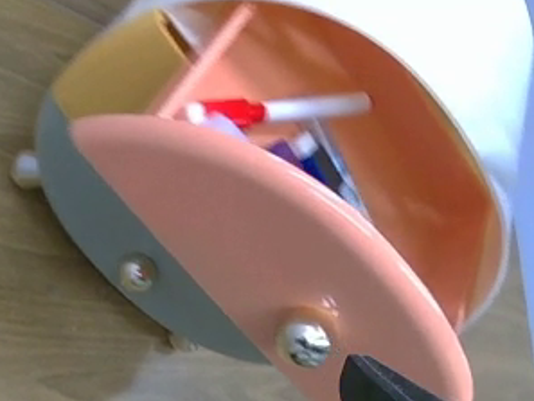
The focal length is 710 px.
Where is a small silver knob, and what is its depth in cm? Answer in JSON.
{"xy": [304, 342], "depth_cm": 26.0}
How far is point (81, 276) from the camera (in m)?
0.46
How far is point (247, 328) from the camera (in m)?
0.28
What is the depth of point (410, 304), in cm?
23.9
